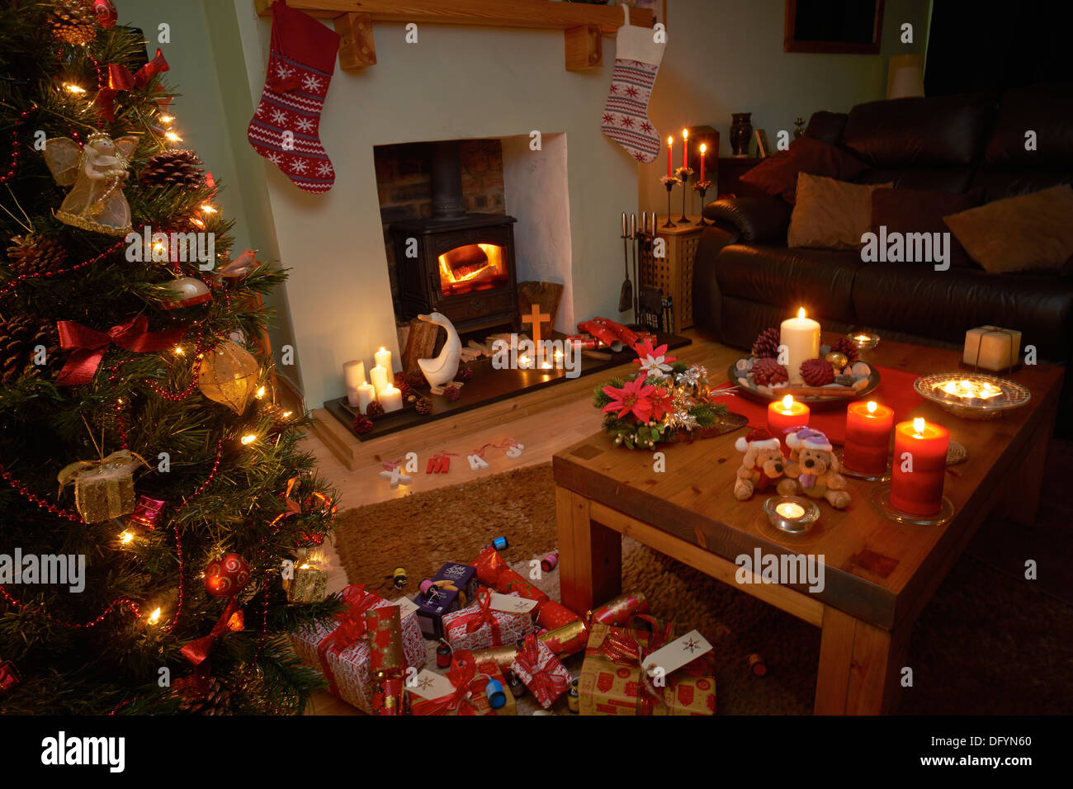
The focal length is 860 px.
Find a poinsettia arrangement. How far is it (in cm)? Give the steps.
Location: (655, 399)
Opposite edges: (602, 411), (707, 388)
Apparent size = √((707 - 602)² + (411 - 388)²) = 107 px
Actual size ≈ 21.5 cm
Depth = focal length · actual size / apparent size = 860 · 21.5 / 107 = 172.8 cm
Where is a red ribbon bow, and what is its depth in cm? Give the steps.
Location: (101, 342)
Opposite edges: (68, 357), (185, 327)
Apparent size = √((185 - 68)² + (357 - 327)²) = 121 px
Actual size ≈ 16.1 cm
Depth = focal length · actual size / apparent size = 860 · 16.1 / 121 = 114.4 cm
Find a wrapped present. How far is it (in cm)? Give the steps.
Location: (354, 647)
Opposite edges: (307, 663), (418, 626)
Apparent size = √((418 - 307)² + (663 - 626)²) = 117 px
Actual size ≈ 21.8 cm
Depth = focal length · actual size / apparent size = 860 · 21.8 / 117 = 160.2 cm
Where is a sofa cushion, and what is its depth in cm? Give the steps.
Location: (919, 131)
Opposite edges: (843, 138), (990, 122)
Apparent size = √((990 - 843)² + (138 - 122)²) = 148 px
Actual size ≈ 56.6 cm
Depth = focal length · actual size / apparent size = 860 · 56.6 / 148 = 328.9 cm
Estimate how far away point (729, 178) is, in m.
4.09
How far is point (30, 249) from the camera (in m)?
1.12
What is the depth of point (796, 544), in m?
1.37
